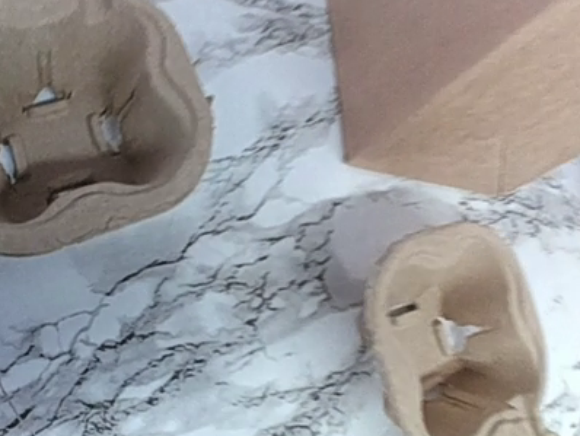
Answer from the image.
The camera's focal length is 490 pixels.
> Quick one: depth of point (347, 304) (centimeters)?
23.1 centimeters
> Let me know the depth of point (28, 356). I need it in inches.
6.5 inches
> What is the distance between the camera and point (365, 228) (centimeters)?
25.0 centimeters
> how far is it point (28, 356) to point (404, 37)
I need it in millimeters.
213 millimeters
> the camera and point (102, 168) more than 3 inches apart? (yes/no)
yes
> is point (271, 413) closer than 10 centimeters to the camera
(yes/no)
no
